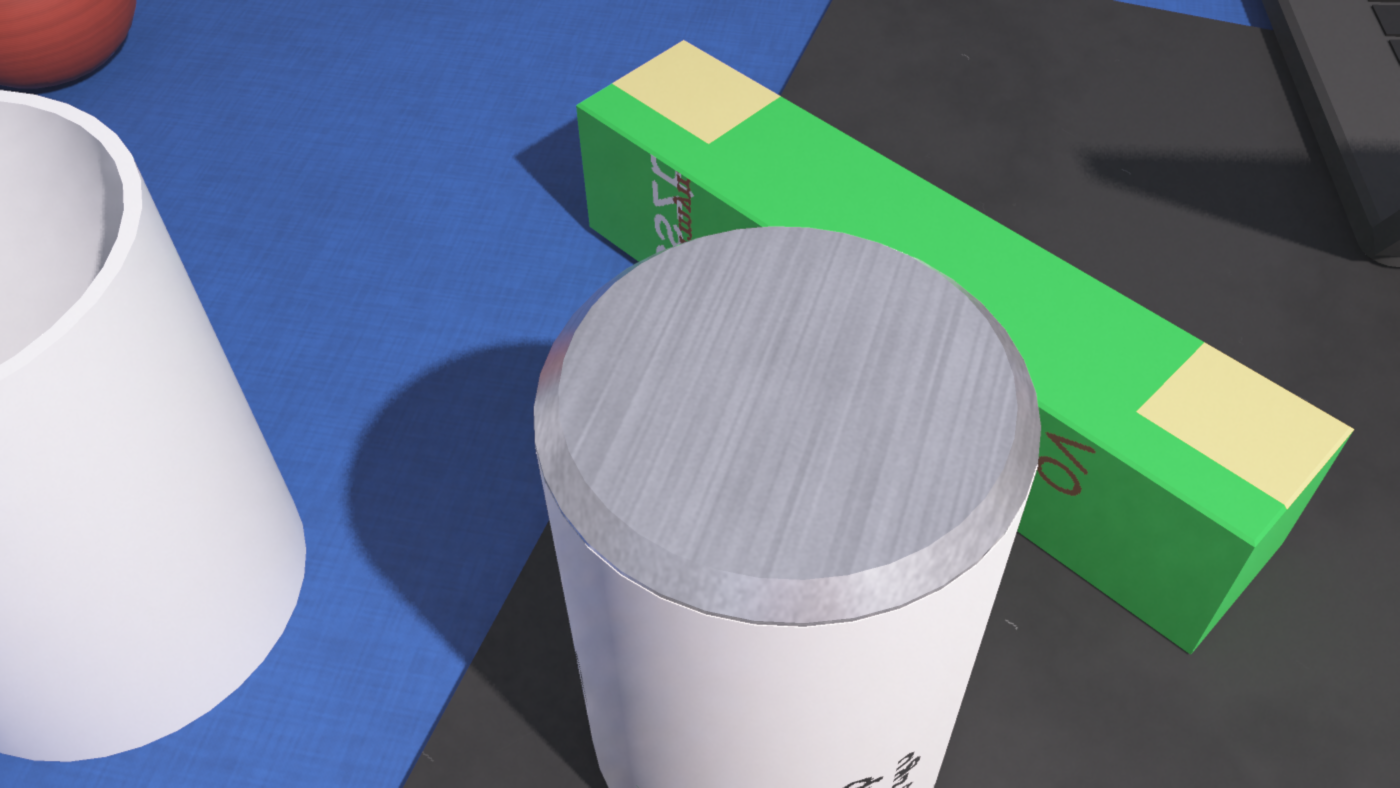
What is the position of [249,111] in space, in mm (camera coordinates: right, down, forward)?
(-145, -91, 405)

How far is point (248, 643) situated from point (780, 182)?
16.2cm

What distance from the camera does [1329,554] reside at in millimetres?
290

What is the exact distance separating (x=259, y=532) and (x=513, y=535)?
0.060 metres

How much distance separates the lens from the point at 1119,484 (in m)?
0.258

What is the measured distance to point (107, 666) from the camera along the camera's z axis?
0.802 ft

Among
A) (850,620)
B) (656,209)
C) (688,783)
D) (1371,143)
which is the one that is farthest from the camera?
(1371,143)

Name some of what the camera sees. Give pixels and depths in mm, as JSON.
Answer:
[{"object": "can", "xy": [781, 508], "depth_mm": 168}]

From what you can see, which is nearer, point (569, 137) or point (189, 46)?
point (569, 137)

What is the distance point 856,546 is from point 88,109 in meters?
0.346

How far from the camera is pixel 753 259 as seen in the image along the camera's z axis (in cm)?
19.8

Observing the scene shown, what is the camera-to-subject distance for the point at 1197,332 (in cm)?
33.4

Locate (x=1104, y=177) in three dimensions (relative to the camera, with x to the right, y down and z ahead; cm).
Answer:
(12.0, -6.4, 37.4)

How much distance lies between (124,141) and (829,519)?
319 millimetres

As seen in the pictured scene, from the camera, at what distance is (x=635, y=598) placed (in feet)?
0.557

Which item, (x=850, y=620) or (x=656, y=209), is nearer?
(x=850, y=620)

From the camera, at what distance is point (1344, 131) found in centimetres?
36.7

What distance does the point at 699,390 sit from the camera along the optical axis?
181mm
